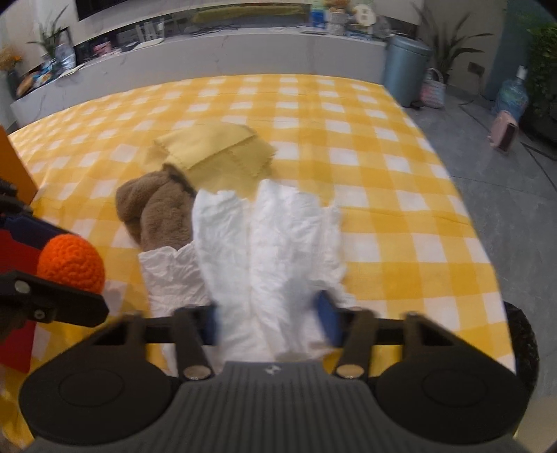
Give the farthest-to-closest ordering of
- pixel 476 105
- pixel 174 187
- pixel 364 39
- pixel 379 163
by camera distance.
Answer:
1. pixel 476 105
2. pixel 364 39
3. pixel 379 163
4. pixel 174 187

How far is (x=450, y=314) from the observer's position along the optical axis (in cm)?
15.3

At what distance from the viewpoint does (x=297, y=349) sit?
0.104 metres

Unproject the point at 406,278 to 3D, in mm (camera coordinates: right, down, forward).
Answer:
(96, 32, 172)

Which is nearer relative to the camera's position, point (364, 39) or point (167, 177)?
point (167, 177)

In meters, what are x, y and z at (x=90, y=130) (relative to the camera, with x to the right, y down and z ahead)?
(-0.290, -0.163, 0.310)

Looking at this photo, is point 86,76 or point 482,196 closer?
point 482,196

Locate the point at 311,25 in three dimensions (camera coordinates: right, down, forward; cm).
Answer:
(22.8, -133.5, 126.5)

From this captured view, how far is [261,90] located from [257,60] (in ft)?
4.104

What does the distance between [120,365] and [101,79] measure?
2.038m

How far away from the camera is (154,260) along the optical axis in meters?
0.132

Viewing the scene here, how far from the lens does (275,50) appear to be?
4.073ft

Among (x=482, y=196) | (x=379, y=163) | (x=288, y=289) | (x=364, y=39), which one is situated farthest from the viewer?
(x=364, y=39)

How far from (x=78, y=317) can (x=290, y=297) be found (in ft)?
0.352

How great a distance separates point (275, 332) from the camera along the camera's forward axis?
0.104m

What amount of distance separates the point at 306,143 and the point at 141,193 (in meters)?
0.175

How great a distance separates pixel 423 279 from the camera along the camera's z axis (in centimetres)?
17.0

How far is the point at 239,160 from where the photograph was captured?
181 millimetres

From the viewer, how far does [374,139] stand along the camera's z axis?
273 millimetres

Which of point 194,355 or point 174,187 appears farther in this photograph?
point 174,187

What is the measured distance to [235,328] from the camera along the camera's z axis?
107 mm

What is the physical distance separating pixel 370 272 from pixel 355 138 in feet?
0.548

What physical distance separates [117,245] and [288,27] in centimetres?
171.7
